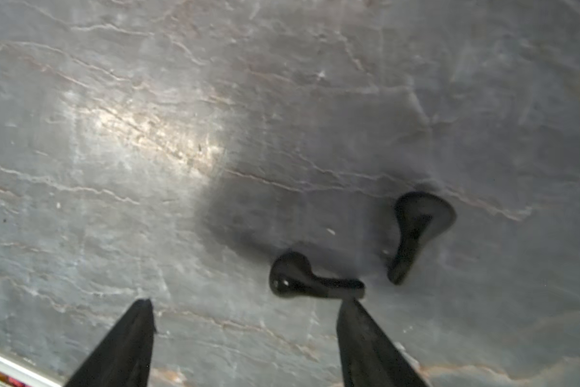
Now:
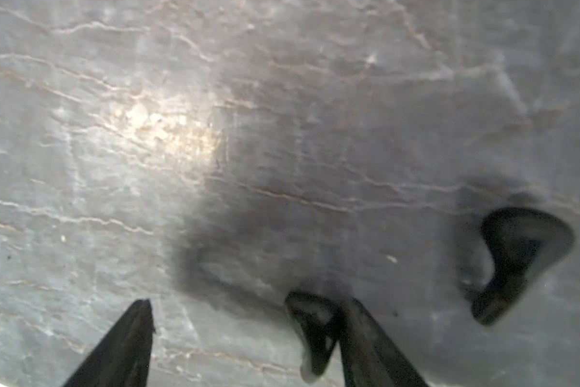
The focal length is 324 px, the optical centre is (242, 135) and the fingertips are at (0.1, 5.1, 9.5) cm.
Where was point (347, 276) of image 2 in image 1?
[296, 245]
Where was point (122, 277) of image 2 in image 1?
[108, 242]
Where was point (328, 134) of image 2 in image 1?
[287, 129]
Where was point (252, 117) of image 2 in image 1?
[230, 111]
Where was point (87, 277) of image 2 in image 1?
[76, 241]
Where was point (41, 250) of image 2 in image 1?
[36, 215]
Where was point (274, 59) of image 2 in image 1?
[249, 67]
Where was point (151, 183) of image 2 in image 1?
[141, 160]
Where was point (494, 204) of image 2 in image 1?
[405, 190]
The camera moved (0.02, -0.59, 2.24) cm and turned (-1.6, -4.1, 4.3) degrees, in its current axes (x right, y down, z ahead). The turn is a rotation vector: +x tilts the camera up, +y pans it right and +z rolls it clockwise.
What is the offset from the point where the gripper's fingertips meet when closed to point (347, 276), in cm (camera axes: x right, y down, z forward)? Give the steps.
Match in image 1: (296, 245)
Lens distortion: small
Corrected for the turn = (296, 245) rotated by (1.6, 4.1, -4.3) degrees = (327, 231)
Shift in y = 231 - 276 = -45 px
Pixels from centre = 231 - 135 = 96 px
Depth = (focal length * move down - pixels from centre * move ahead) / shift = (324 * (-0.59) - 96 * 2.24) / (-45) = (-191.16 - 215.04) / (-45) = -406.2 / (-45) = 9.0 cm
Right of the camera ≈ 2.9 cm
Down from the camera ≈ 3.7 cm
Offset = (right, down, depth) - fingertips = (2.9, 3.7, 9.0) - (0.1, 5.1, 9.5) = (2.8, -1.4, -0.5) cm
Is that point where the fingertips would close? maybe
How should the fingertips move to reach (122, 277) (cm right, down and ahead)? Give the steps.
Match in image 1: (108, 242)
Lens distortion: small
Corrected for the turn = (108, 242) rotated by (1.6, 4.1, -4.3) degrees = (143, 238)
Shift in y = 238 - 277 = -39 px
Pixels from centre = 238 - 135 = 103 px
Depth = (focal length * move down - pixels from centre * move ahead) / shift = (324 * (-0.59) - 103 * 2.24) / (-39) = (-191.16 - 230.72) / (-39) = -421.88 / (-39) = 10.8 cm
Right of the camera ≈ -4.0 cm
Down from the camera ≈ 4.4 cm
Offset = (right, down, depth) - fingertips = (-4.0, 4.4, 10.8) - (0.1, 5.1, 9.5) = (-4.1, -0.7, 1.3) cm
Is that point where the fingertips would close? maybe
